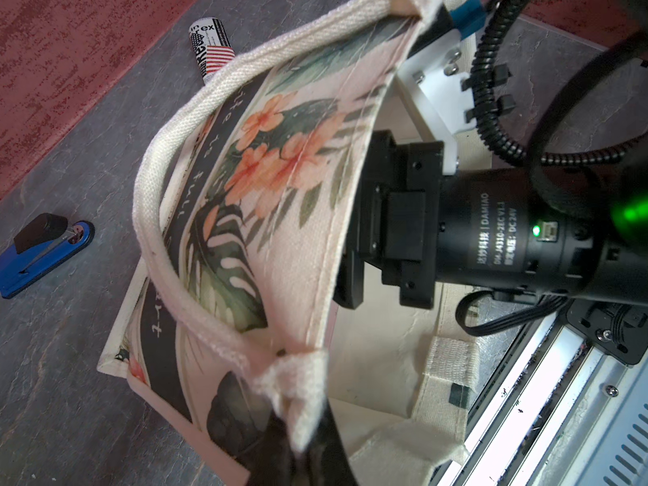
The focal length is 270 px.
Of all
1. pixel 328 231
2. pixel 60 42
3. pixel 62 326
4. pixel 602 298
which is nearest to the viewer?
pixel 328 231

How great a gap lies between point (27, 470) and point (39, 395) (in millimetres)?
79

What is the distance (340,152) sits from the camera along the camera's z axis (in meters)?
0.091

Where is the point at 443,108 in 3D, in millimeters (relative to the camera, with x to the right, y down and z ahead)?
(64, -69, 155)

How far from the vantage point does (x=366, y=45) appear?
0.115 metres

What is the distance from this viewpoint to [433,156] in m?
0.120

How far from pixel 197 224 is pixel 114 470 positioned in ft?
1.189

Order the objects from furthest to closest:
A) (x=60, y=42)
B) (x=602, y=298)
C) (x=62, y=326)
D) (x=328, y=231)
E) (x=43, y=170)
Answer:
1. (x=43, y=170)
2. (x=60, y=42)
3. (x=62, y=326)
4. (x=602, y=298)
5. (x=328, y=231)

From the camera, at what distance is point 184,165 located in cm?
17.0

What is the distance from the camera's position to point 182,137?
16.5 centimetres

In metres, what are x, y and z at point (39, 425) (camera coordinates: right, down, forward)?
(-0.366, 0.220, 0.318)

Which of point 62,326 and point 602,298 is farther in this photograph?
point 62,326

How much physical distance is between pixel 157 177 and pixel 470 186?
170mm

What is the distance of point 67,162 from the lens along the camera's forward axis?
1.384ft

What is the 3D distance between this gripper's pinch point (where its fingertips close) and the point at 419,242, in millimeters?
72

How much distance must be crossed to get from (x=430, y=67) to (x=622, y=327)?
340 millimetres

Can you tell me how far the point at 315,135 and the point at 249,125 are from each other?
58mm

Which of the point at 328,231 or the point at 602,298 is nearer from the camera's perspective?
the point at 328,231

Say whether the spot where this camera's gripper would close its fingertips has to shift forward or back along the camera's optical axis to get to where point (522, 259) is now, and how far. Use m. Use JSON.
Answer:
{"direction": "forward", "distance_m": 0.029}

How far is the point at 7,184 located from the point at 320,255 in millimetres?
645

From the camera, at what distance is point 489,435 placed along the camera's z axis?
0.299 meters

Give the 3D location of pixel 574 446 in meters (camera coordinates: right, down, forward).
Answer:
(0.243, 0.187, 0.292)

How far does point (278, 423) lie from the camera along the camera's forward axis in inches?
2.91

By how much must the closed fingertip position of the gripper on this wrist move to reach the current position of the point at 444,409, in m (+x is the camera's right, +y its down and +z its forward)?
(0.119, 0.096, 0.172)

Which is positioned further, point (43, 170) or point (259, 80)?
point (43, 170)

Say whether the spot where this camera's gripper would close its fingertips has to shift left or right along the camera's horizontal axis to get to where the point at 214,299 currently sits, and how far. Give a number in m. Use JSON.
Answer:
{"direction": "left", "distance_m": 0.035}

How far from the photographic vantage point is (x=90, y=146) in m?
0.427
